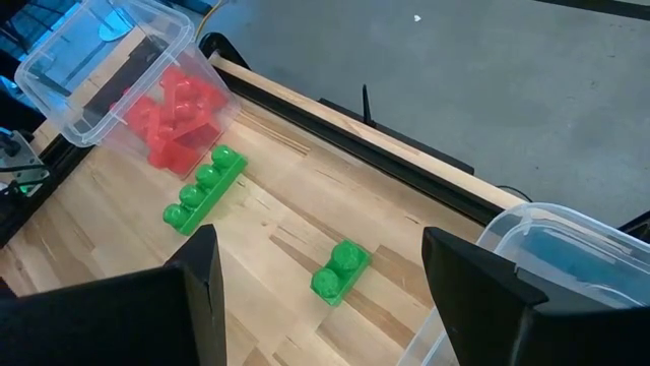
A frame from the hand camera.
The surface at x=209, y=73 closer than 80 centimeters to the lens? Yes
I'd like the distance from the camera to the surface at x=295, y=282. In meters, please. It's 0.365 meters away.
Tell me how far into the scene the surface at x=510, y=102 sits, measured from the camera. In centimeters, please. I'd estimate 129.1 centimeters.
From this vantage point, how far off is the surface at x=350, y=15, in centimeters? 176.4 centimeters from the camera.
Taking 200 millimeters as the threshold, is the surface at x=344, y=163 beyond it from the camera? Yes
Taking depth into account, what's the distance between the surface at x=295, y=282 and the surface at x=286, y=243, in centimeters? About 4.6 centimeters.
